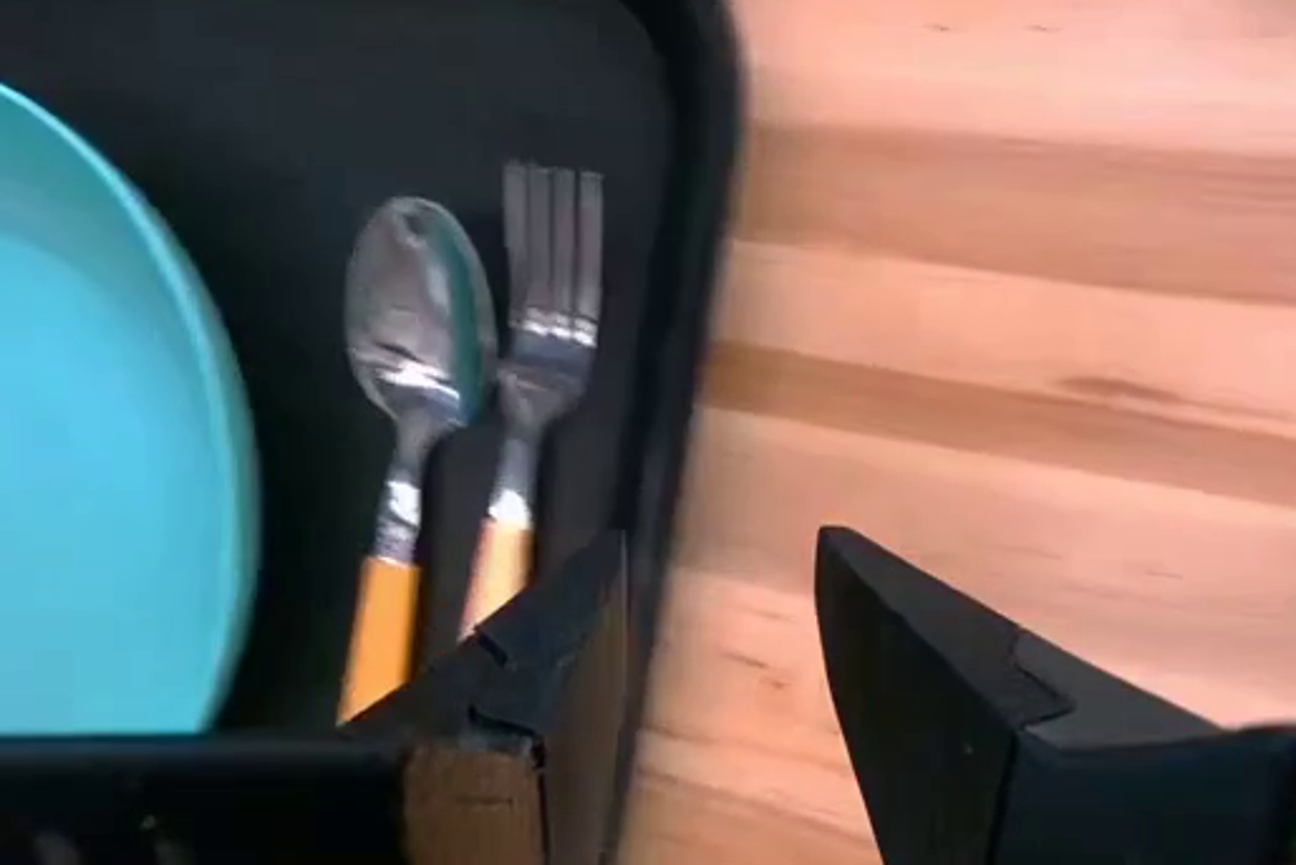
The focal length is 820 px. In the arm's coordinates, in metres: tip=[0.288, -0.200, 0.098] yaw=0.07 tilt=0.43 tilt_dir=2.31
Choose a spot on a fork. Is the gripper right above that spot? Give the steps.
Fork: pixel (550, 195)
Spot straight below the gripper: (807, 481)
Gap right in the image: about -0.068 m
Gap up in the image: about 0.076 m
Image right, in the arm's axes = (cos(yaw), sin(yaw)) = (cos(0.07), sin(0.07)) = (0.998, 0.070)
Image up, in the arm's axes = (-sin(yaw), cos(yaw)) = (-0.070, 0.998)
Move = gap right * image right + gap up * image up = -0.068 * (0.998, 0.070) + 0.076 * (-0.070, 0.998) = (-0.073, 0.071) m
New position = tip + move = (0.288, -0.200) + (-0.073, 0.071) = (0.215, -0.129) m
Distance to move = sqrt((-0.073)^2 + 0.071^2) = 0.102 m
Lined up (within 0.02 m)? 0.102 >= 0.02, so no
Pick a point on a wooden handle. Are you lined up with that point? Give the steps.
Wooden handle: pixel (389, 583)
Spot straight below the gripper: (807, 481)
Gap right in the image: about -0.116 m
Gap up in the image: about -0.032 m
Image right, in the arm's axes = (cos(yaw), sin(yaw)) = (cos(0.07), sin(0.07)) = (0.998, 0.070)
Image up, in the arm's axes = (-sin(yaw), cos(yaw)) = (-0.070, 0.998)
Move = gap right * image right + gap up * image up = -0.116 * (0.998, 0.070) + (-0.032) * (-0.070, 0.998) = (-0.114, -0.040) m
New position = tip + move = (0.288, -0.200) + (-0.114, -0.040) = (0.174, -0.240) m
Distance to move = sqrt((-0.114)^2 + (-0.040)^2) = 0.121 m
Lined up (within 0.02 m)? 0.121 >= 0.02, so no
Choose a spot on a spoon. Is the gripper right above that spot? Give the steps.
Spoon: pixel (422, 334)
Spot straight below the gripper: (807, 481)
Gap right in the image: about -0.102 m
Gap up in the image: about 0.038 m
Image right, in the arm's axes = (cos(yaw), sin(yaw)) = (cos(0.07), sin(0.07)) = (0.998, 0.070)
Image up, in the arm's axes = (-sin(yaw), cos(yaw)) = (-0.070, 0.998)
Move = gap right * image right + gap up * image up = -0.102 * (0.998, 0.070) + 0.038 * (-0.070, 0.998) = (-0.104, 0.031) m
New position = tip + move = (0.288, -0.200) + (-0.104, 0.031) = (0.184, -0.169) m
Distance to move = sqrt((-0.104)^2 + 0.031^2) = 0.109 m
Lined up (within 0.02 m)? 0.109 >= 0.02, so no
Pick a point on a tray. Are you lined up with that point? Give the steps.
Tray: pixel (288, 92)
Spot straight below the gripper: (807, 481)
Gap right in the image: about -0.149 m
Gap up in the image: about 0.110 m
Image right, in the arm's axes = (cos(yaw), sin(yaw)) = (cos(0.07), sin(0.07)) = (0.998, 0.070)
Image up, in the arm's axes = (-sin(yaw), cos(yaw)) = (-0.070, 0.998)
Move = gap right * image right + gap up * image up = -0.149 * (0.998, 0.070) + 0.110 * (-0.070, 0.998) = (-0.156, 0.099) m
New position = tip + move = (0.288, -0.200) + (-0.156, 0.099) = (0.132, -0.101) m
Distance to move = sqrt((-0.156)^2 + 0.099^2) = 0.185 m
Lined up (within 0.02 m)? 0.185 >= 0.02, so no
